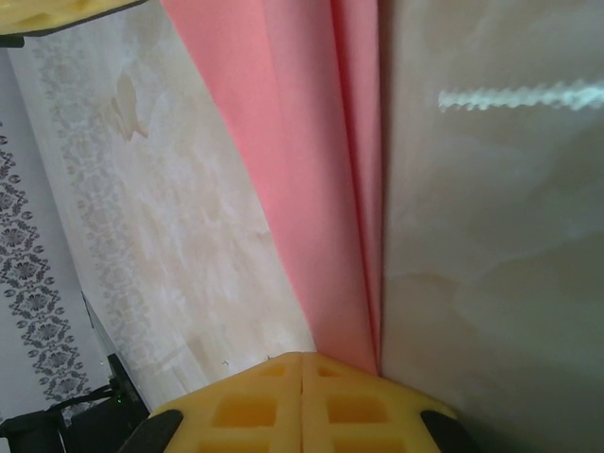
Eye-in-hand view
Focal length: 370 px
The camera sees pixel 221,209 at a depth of 11.3 centimetres.
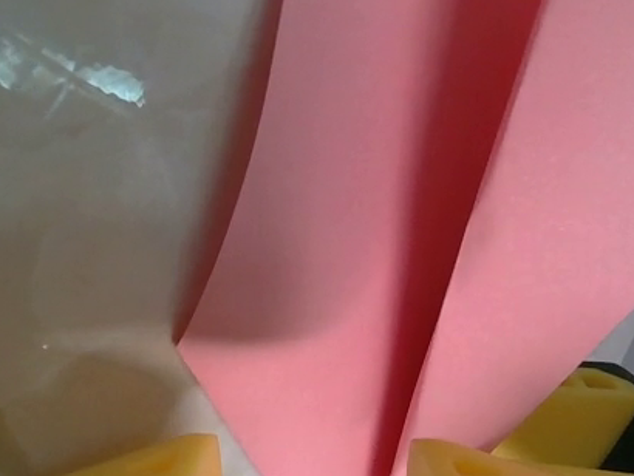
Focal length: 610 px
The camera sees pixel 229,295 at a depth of 9.2 centimetres.
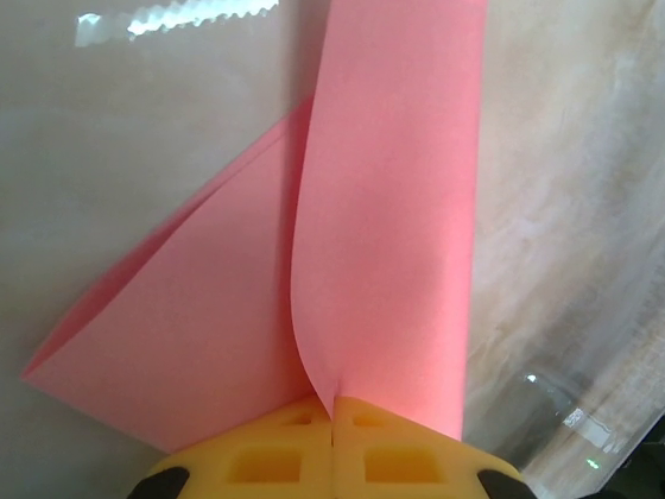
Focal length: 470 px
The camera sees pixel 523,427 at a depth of 18.5 centimetres.
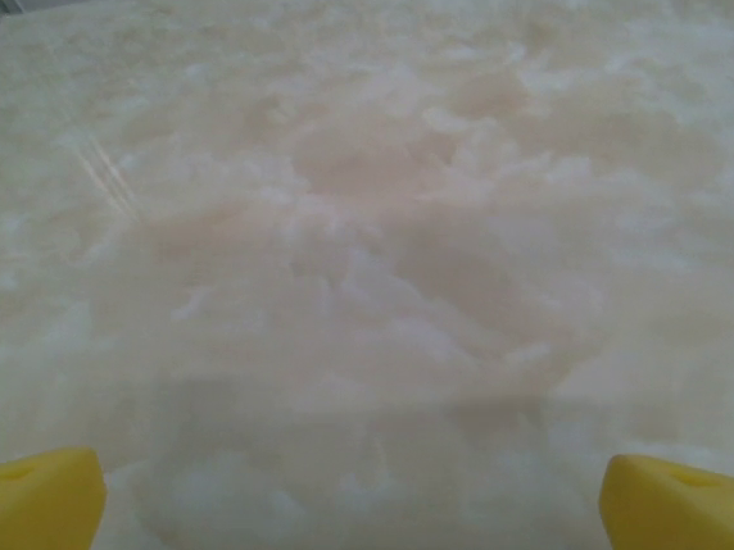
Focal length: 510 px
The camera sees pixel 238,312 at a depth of 18.3 centimetres.
